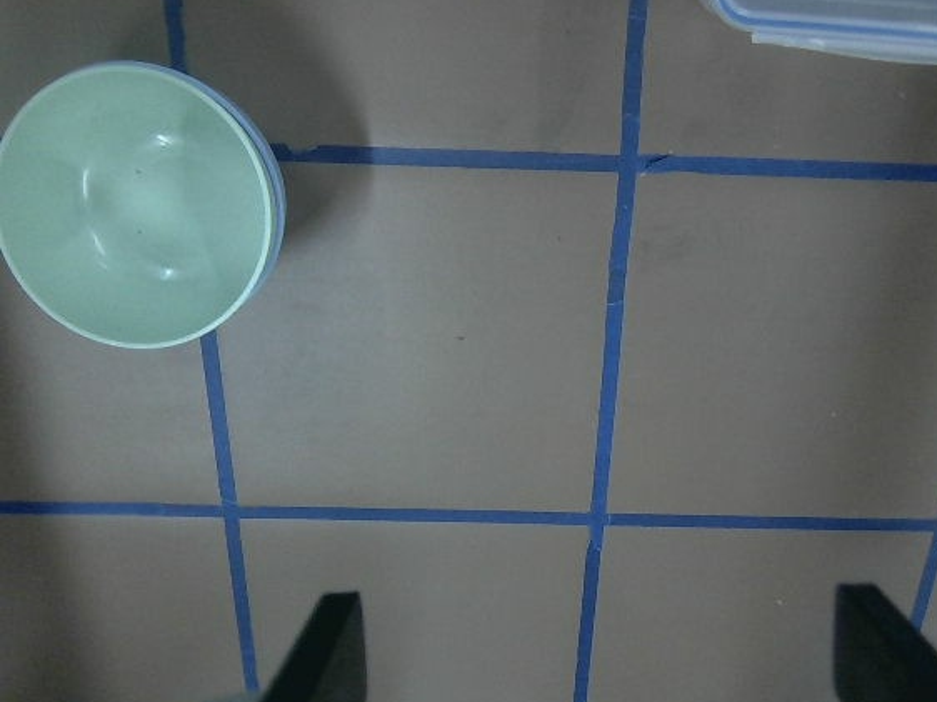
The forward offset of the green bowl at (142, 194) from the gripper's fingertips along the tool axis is twenty-eight centimetres.
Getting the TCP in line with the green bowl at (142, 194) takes twenty-three centimetres left and ten centimetres up.
